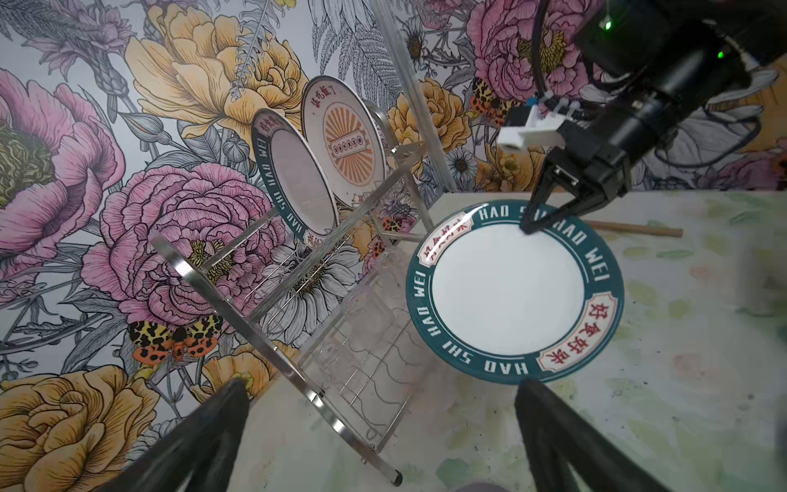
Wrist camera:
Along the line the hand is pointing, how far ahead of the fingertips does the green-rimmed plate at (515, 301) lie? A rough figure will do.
168 mm
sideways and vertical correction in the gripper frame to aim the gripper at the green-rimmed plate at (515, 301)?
141 mm to the right; 99 mm down
